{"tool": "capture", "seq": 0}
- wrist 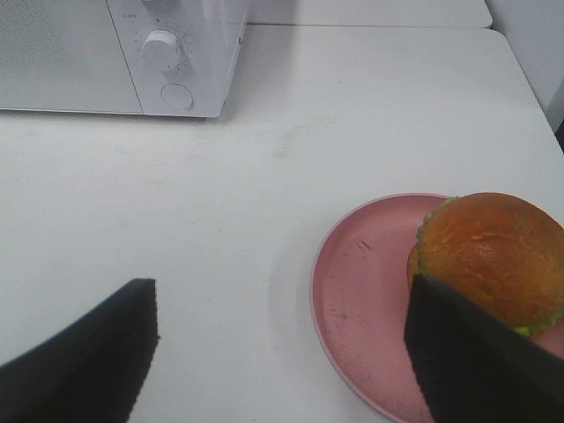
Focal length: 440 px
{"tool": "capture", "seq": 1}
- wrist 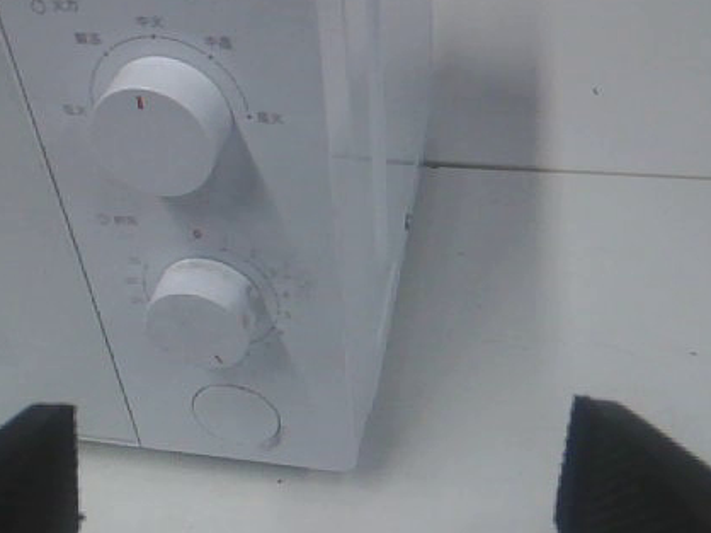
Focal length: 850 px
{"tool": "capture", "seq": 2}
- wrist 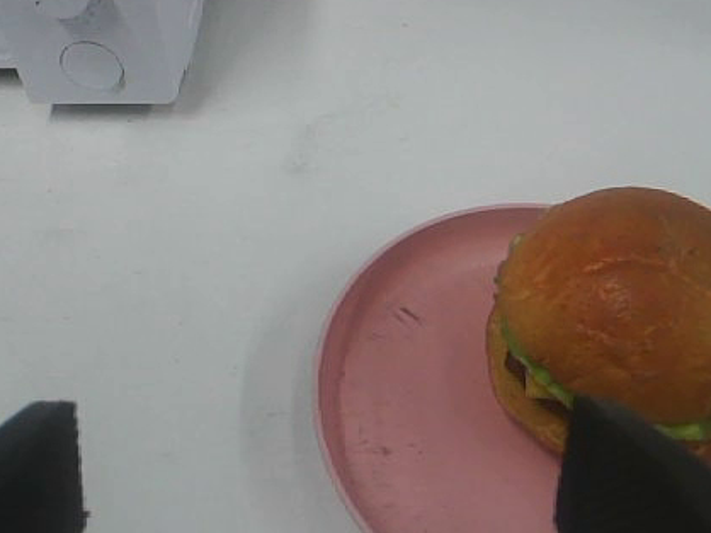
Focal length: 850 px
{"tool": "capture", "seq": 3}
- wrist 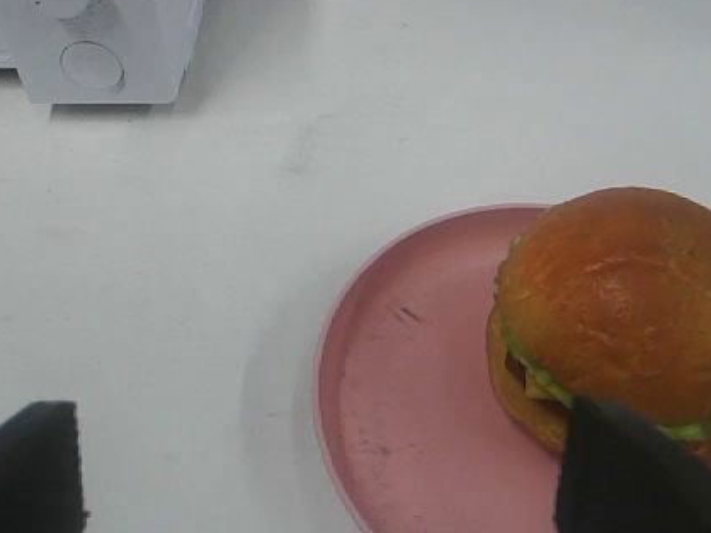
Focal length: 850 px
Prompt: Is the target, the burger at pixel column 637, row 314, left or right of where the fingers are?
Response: Right!

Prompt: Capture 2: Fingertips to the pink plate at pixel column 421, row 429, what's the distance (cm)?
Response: The pink plate at pixel column 421, row 429 is 27.0 cm away.

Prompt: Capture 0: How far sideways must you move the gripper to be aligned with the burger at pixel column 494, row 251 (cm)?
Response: Best guess: 14.4 cm right.

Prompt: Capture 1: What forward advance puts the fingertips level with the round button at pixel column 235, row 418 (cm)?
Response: 18.7 cm from the fingertips.

